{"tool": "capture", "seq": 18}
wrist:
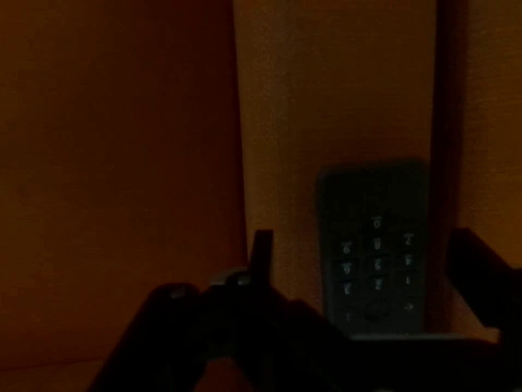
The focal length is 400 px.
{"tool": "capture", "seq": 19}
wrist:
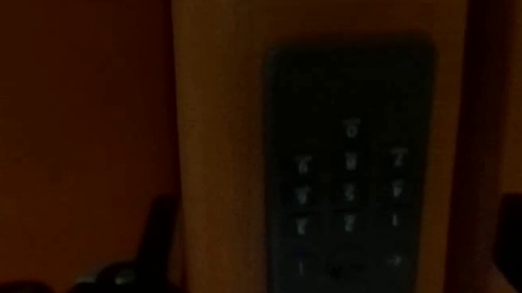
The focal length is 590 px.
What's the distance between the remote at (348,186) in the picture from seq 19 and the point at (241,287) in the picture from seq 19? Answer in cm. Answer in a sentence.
The remote at (348,186) in the picture from seq 19 and the point at (241,287) in the picture from seq 19 are 5.4 cm apart.
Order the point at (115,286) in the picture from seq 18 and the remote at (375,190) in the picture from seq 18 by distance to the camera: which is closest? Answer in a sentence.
Of the point at (115,286) in the picture from seq 18 and the remote at (375,190) in the picture from seq 18, nearest the camera position is the remote at (375,190) in the picture from seq 18.
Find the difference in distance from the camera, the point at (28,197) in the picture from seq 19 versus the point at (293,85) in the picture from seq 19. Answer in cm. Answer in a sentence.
Along the depth axis, the point at (28,197) in the picture from seq 19 lies beyond the point at (293,85) in the picture from seq 19 by 20.3 cm.
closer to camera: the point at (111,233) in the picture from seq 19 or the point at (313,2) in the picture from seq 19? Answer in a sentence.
Between the point at (111,233) in the picture from seq 19 and the point at (313,2) in the picture from seq 19, the lens is nearest to the point at (313,2) in the picture from seq 19.
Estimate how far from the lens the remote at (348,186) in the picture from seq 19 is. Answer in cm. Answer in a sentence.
The scene depth at the remote at (348,186) in the picture from seq 19 is 17.9 cm.
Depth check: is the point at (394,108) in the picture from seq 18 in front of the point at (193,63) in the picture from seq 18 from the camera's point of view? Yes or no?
yes
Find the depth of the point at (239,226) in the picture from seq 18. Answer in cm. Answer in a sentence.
From the lens, the point at (239,226) in the picture from seq 18 is about 38.4 cm away.
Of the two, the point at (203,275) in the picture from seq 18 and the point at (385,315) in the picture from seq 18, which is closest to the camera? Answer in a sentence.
In the depth comparison of the point at (203,275) in the picture from seq 18 and the point at (385,315) in the picture from seq 18, the closer one is the point at (385,315) in the picture from seq 18.
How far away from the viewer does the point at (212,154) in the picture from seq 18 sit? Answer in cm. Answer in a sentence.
Looking through the camera, the point at (212,154) in the picture from seq 18 is about 37.0 cm away.
